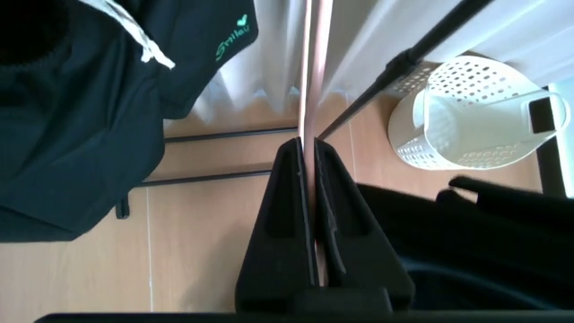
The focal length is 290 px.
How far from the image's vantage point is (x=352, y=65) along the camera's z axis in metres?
1.042

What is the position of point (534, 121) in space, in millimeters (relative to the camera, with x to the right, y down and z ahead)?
(886, -144, 1030)

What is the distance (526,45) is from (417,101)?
34.4cm

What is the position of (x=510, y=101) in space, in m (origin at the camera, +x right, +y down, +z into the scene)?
(0.833, -0.221, 1.067)

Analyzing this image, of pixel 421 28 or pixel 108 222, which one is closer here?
pixel 421 28

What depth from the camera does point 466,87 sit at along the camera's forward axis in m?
1.154

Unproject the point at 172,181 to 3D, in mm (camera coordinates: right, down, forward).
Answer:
(-455, 80, 1202)

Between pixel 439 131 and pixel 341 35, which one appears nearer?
pixel 341 35

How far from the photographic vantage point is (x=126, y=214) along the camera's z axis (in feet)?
3.818

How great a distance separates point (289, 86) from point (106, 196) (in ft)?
2.553

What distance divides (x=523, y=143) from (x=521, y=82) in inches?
8.30

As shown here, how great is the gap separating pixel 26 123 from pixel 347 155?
111.4 cm

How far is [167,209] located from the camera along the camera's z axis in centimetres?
118.9

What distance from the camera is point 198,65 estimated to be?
0.497 meters

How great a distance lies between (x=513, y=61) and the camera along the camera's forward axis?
1.013 m

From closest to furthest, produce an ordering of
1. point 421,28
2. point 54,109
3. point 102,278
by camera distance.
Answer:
point 54,109 < point 421,28 < point 102,278

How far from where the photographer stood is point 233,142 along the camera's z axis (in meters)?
1.245

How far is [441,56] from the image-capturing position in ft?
3.118

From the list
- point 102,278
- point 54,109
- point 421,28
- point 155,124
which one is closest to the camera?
point 54,109

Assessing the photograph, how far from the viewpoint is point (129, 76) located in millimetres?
369

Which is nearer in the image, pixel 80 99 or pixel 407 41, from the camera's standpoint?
pixel 80 99

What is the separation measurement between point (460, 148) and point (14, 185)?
4.572ft
